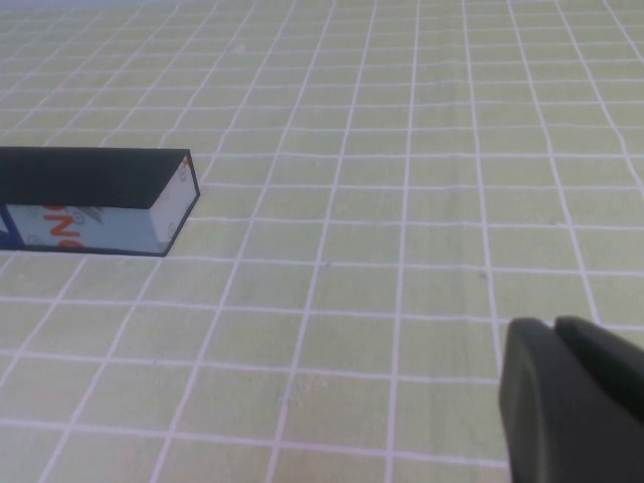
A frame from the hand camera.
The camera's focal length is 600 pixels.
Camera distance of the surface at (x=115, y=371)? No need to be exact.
I'd estimate 12 inches.
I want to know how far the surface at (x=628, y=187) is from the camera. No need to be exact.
The depth is 15 inches.
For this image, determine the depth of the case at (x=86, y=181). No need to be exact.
It's roughly 14 inches from the lens.
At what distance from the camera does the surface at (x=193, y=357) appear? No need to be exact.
12 inches or so.
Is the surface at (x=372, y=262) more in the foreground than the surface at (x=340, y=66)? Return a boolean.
True
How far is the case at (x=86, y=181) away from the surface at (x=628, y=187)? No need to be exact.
approx 13 inches
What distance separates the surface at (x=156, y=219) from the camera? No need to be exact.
I'd estimate 14 inches.
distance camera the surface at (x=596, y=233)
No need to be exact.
Looks like 14 inches.
